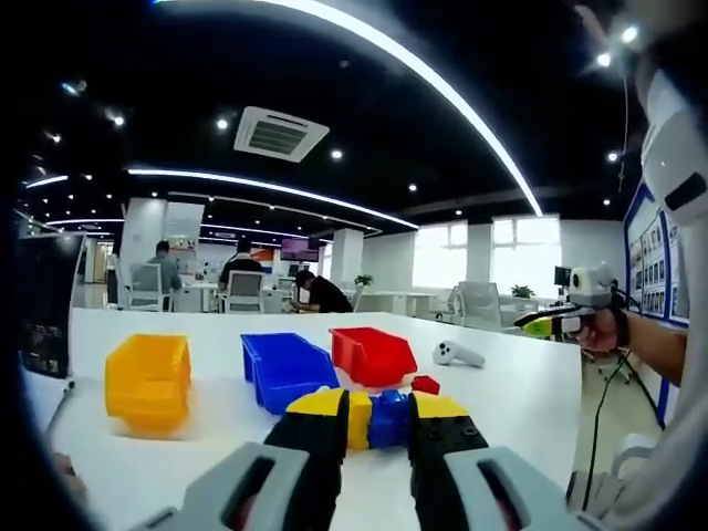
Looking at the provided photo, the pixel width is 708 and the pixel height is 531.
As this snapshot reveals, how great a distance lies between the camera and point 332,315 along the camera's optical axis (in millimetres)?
1183

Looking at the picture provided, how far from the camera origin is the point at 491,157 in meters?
2.577

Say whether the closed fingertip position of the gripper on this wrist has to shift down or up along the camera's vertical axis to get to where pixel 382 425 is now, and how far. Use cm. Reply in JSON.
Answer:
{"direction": "down", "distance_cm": 9.3}

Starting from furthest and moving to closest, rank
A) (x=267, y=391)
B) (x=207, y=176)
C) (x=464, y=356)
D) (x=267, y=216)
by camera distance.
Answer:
1. (x=267, y=216)
2. (x=207, y=176)
3. (x=464, y=356)
4. (x=267, y=391)

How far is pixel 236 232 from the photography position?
16.449 ft

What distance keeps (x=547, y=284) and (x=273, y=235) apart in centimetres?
607.0

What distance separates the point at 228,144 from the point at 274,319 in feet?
9.377

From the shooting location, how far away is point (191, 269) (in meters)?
2.925

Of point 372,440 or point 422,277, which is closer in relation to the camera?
point 372,440

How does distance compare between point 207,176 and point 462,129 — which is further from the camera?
point 207,176

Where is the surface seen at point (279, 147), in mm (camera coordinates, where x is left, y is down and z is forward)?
(1076, -1625, 2238)

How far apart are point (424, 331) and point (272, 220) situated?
5.333m

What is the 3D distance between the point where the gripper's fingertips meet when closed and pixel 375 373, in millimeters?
287

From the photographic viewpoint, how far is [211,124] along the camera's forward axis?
1.758m

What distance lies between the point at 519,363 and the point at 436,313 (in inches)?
155.56

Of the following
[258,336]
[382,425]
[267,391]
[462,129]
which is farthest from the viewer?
[462,129]

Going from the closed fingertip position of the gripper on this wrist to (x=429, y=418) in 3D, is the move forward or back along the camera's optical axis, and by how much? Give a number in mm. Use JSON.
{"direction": "back", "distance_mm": 46}

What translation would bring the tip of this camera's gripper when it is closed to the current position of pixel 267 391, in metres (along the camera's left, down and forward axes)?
(0.128, 0.082, 0.128)

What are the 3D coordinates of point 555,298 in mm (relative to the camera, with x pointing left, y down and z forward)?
(-3378, 220, 3282)

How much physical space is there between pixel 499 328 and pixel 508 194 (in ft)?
10.465

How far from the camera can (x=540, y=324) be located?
27.9cm

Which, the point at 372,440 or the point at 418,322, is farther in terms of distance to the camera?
the point at 418,322

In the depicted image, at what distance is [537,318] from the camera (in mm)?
324

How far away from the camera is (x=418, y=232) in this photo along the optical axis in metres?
5.702

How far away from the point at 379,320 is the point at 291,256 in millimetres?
2576

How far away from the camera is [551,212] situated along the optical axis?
333.9cm

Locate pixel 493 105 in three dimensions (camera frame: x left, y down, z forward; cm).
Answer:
(-122.8, -180.3, 156.0)
